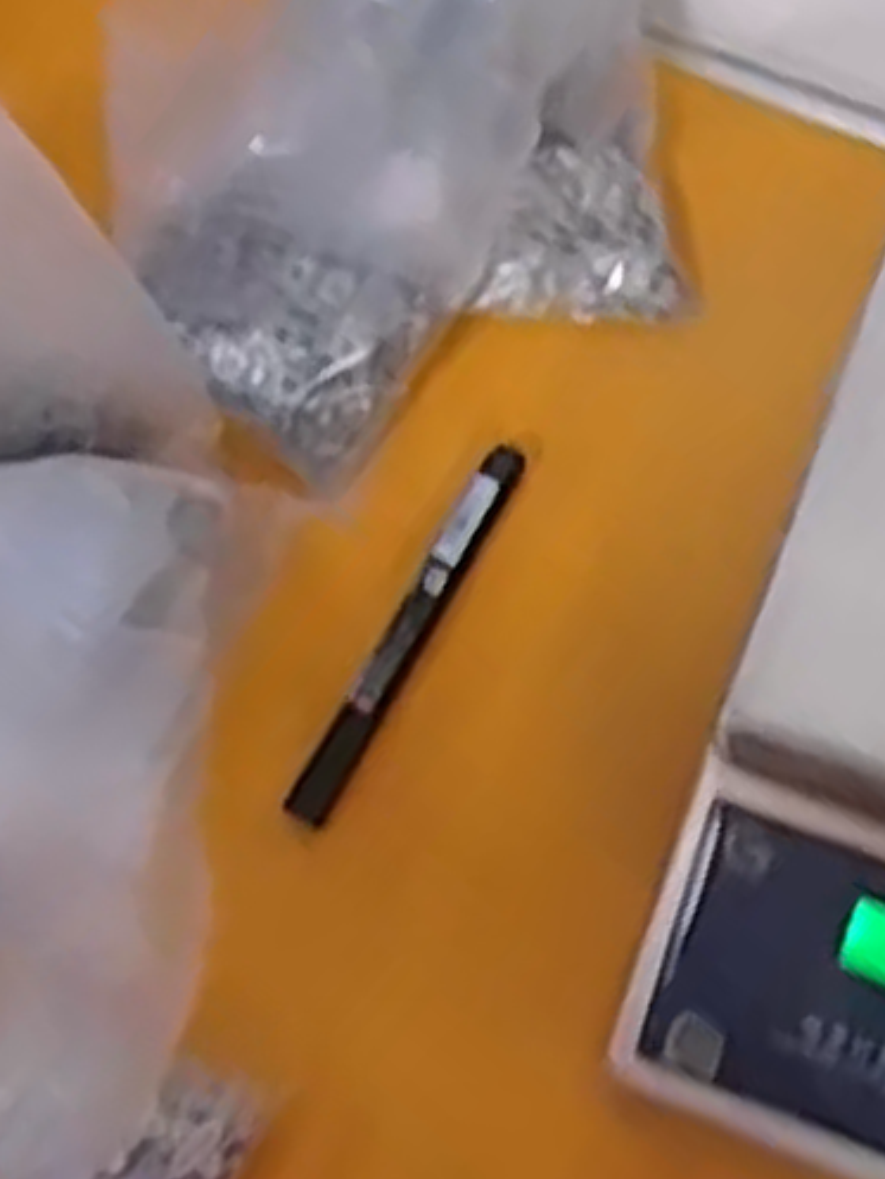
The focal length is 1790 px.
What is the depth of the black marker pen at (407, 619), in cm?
59.7
